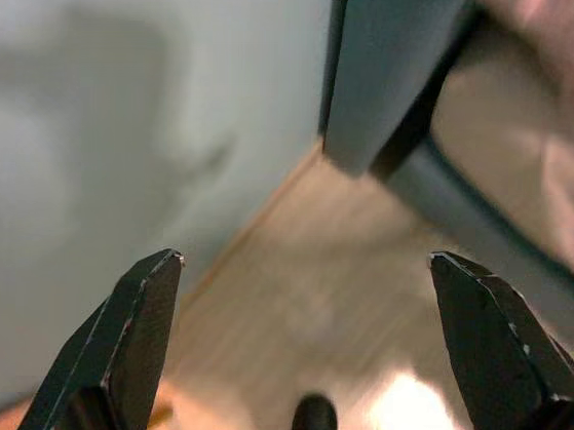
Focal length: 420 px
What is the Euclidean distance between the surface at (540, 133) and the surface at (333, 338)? 458 mm
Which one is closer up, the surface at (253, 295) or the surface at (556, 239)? the surface at (556, 239)
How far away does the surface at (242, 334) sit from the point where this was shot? 722 mm
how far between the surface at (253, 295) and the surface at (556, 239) 465 mm
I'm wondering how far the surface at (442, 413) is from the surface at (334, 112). 503 mm
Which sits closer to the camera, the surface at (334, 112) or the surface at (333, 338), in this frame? the surface at (334, 112)
